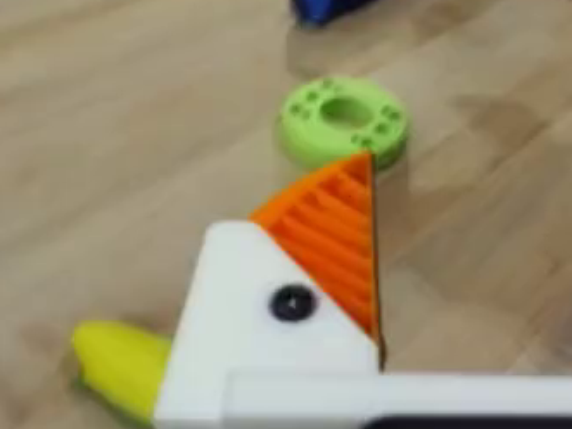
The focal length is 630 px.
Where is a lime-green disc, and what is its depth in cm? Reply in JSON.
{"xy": [341, 118], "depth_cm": 45.9}
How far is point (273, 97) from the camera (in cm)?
47.1
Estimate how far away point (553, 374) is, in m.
0.338
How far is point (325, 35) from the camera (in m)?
0.549
